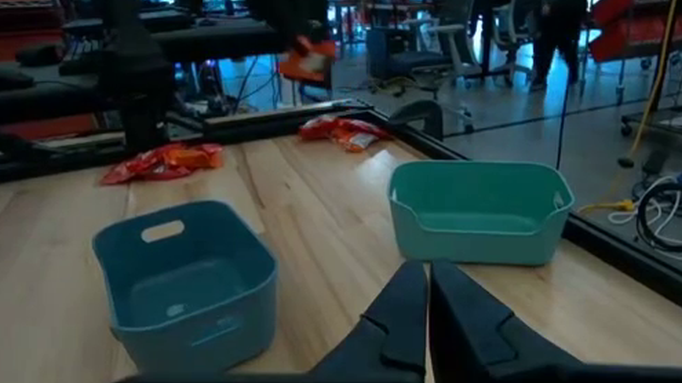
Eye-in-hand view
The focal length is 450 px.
Prompt: From this vantage point, how far off is pixel (617, 29)? No need to be exact. Reply in plain English.
Response: Relative to the camera, pixel (617, 29) sits at a depth of 3347 mm.

Prompt: From this vantage point, how far off is pixel (593, 266)? No need to be exact. Reply in plain English.
Response: Relative to the camera, pixel (593, 266) sits at a depth of 362 mm.

Prompt: From this vantage point, how far off is pixel (624, 281)? No need to be exact. Reply in plain English.
Response: Relative to the camera, pixel (624, 281) sits at a depth of 340 mm.

Prompt: From this vantage point, how far off is pixel (55, 329)? No need to be exact. Reply in plain English.
Response: Relative to the camera, pixel (55, 329) sits at a depth of 344 mm.

Prompt: From this vantage point, how far off is pixel (303, 280)? No need to be exact. Reply in plain English.
Response: Relative to the camera, pixel (303, 280) sits at a depth of 378 mm.

